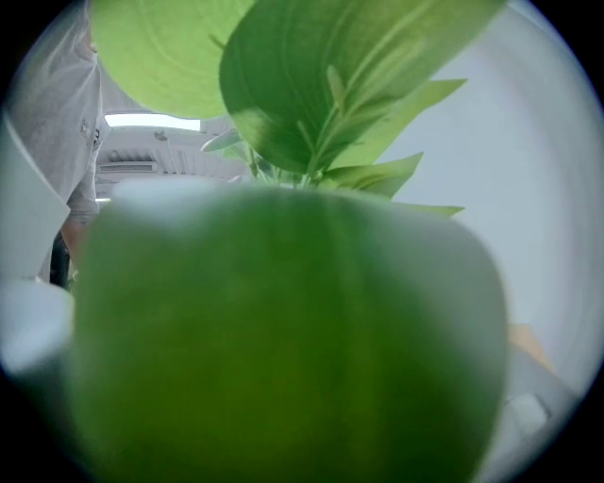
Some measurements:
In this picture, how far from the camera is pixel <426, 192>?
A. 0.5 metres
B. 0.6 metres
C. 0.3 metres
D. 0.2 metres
A
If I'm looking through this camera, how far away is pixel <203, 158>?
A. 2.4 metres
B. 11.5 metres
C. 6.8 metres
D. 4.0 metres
A
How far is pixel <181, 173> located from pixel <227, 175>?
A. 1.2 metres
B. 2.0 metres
A
